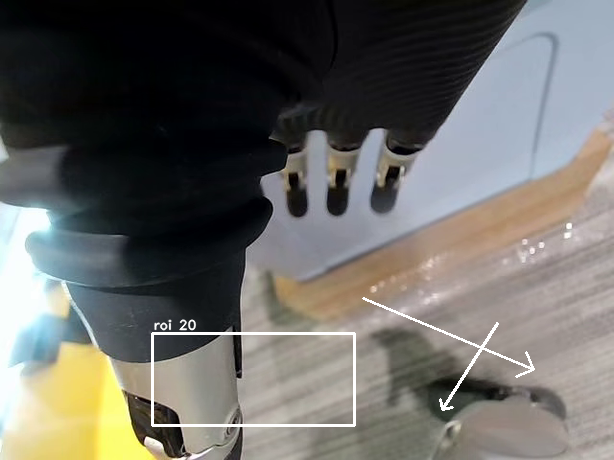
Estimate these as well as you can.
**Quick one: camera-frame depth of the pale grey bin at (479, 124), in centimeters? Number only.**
23.8

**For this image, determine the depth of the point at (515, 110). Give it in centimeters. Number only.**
23.4

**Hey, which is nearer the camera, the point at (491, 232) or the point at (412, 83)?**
point at (412, 83)

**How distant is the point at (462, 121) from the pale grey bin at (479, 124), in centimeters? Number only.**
2.3

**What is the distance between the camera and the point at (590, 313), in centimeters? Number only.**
41.7

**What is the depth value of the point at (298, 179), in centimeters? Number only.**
13.9

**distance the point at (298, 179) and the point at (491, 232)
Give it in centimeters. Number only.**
47.8

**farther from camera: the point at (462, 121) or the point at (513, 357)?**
point at (513, 357)

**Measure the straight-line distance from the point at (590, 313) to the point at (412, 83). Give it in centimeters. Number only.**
54.8

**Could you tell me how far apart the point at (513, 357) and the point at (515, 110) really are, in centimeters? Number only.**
37.7

